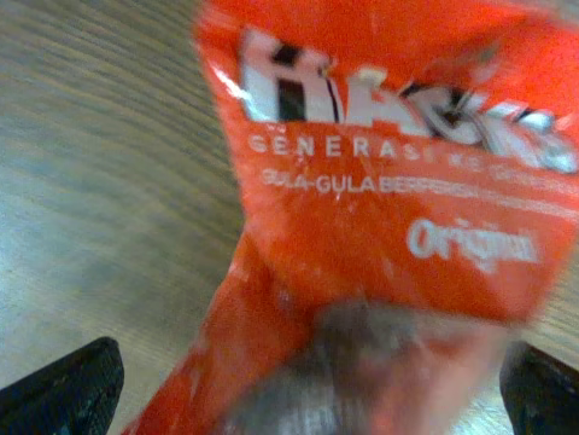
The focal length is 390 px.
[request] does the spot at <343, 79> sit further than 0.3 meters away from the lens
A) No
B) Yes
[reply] A) No
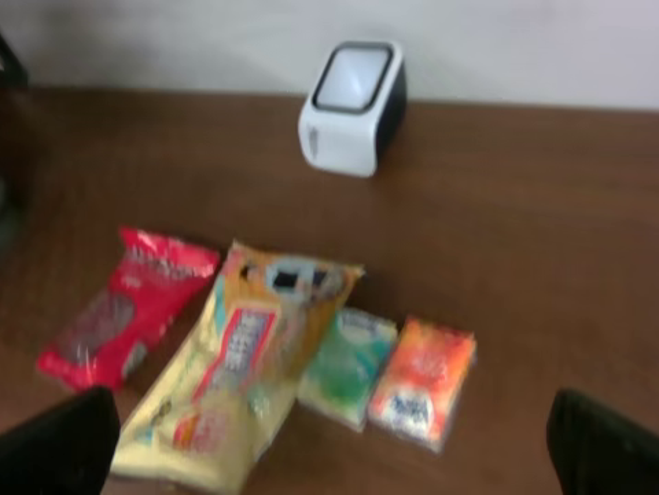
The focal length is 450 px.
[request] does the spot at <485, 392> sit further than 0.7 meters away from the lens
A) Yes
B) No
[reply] B) No
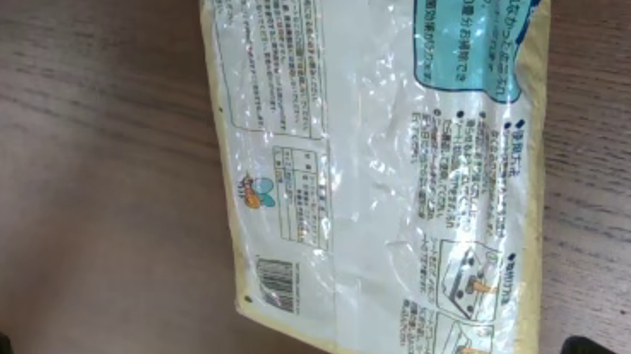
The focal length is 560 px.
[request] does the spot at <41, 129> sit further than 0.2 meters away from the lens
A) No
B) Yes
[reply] B) Yes
